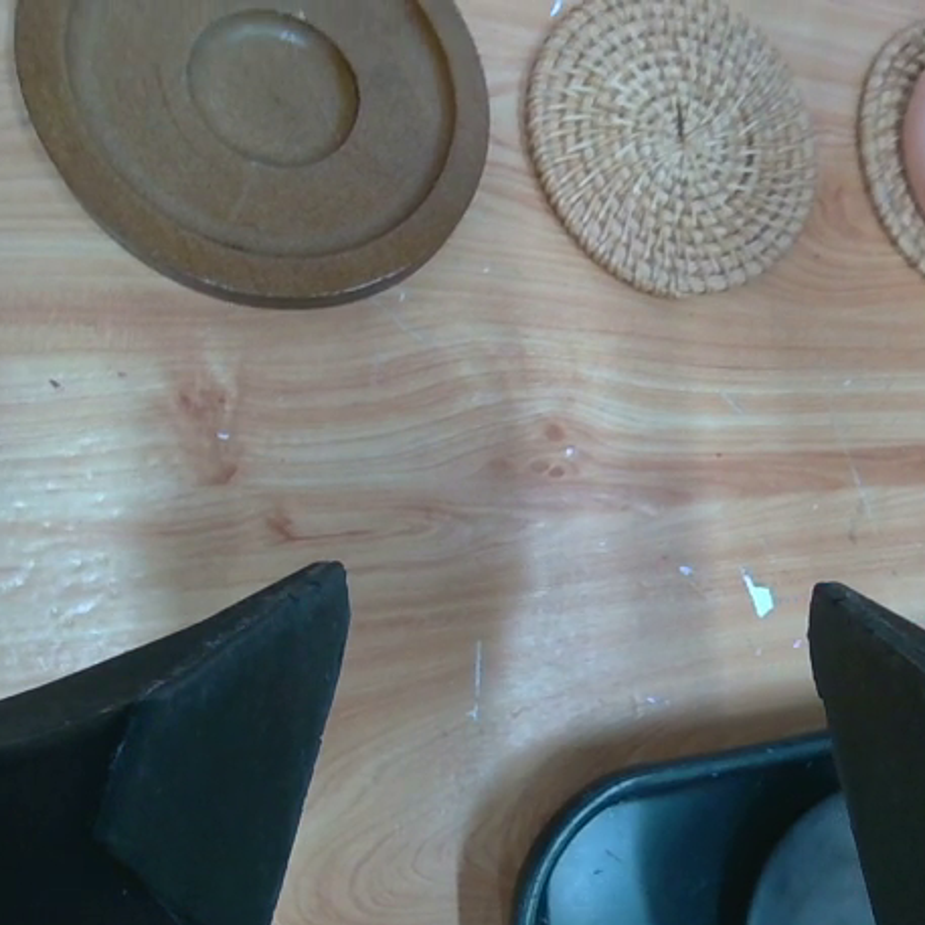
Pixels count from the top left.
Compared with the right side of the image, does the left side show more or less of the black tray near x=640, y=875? less
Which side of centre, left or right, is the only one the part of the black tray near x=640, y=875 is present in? right
